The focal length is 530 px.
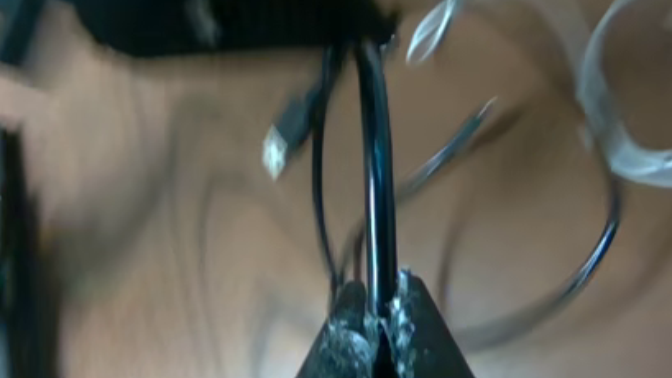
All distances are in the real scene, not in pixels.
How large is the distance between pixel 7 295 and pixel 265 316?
221 millimetres

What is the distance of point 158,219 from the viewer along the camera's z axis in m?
0.395

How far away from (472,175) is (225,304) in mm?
166

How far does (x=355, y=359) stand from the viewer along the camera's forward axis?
2.73 inches

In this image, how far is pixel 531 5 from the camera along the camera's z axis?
31.0 centimetres

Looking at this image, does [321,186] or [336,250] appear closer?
[336,250]

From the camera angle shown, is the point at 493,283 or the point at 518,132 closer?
the point at 493,283

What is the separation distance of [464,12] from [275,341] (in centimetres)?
23.2

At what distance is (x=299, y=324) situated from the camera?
11.87 inches

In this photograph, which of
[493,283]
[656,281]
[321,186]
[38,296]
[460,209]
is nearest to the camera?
[656,281]

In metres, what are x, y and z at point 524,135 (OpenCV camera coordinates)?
(0.102, -0.029, 0.279)

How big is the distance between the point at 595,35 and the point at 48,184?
45.3cm

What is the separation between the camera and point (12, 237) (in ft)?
1.477

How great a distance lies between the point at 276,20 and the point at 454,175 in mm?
173

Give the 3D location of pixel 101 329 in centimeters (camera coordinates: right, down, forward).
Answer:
(-15.7, 9.3, 37.6)

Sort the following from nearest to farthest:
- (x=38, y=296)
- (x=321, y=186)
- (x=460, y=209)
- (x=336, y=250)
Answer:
(x=460, y=209) < (x=336, y=250) < (x=321, y=186) < (x=38, y=296)

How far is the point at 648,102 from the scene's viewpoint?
9.96 inches

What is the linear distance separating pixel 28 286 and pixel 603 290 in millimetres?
404

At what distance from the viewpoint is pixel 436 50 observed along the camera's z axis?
333mm

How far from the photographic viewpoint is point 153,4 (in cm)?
12.6

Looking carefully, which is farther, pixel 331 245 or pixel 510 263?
pixel 331 245

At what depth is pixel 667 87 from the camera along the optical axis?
25.1cm

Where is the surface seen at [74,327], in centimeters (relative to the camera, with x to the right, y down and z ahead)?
(-18.0, 9.5, 38.9)
